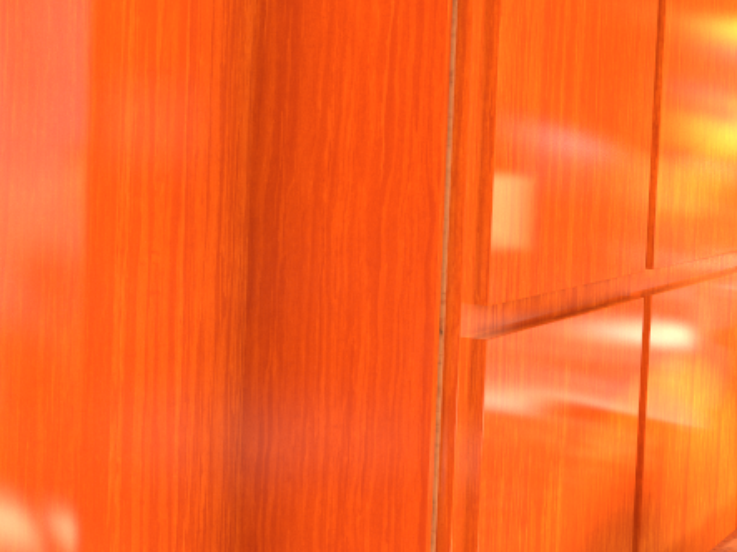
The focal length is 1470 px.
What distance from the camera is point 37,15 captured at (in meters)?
1.80

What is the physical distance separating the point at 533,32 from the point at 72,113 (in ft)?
2.47

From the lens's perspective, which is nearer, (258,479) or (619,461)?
(258,479)

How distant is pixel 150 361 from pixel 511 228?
0.58m

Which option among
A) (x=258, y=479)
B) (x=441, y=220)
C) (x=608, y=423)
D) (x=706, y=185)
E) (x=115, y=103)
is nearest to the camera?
(x=115, y=103)

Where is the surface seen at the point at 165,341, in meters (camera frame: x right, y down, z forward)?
(-0.29, 0.09, 2.10)

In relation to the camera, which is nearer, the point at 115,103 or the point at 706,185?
the point at 115,103

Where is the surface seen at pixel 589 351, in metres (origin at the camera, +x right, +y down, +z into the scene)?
(0.38, 0.13, 2.59)

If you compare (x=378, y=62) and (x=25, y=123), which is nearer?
(x=25, y=123)

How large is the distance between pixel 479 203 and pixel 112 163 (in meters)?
0.55

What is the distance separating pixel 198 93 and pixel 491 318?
56cm

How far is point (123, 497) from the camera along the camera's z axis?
2.05 metres

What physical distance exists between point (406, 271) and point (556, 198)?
37cm

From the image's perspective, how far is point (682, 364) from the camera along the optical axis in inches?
123

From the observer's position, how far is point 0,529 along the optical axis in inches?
72.0

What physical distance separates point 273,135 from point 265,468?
51cm

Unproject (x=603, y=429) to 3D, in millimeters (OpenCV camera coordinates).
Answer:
(420, 275, 2685)

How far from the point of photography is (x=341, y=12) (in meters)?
2.17

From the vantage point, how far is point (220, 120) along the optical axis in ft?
7.15

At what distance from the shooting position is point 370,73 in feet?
7.07

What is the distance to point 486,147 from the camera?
2161mm

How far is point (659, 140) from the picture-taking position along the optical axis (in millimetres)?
2860

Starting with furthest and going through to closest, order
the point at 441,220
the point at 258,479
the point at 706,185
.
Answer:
the point at 706,185 → the point at 258,479 → the point at 441,220
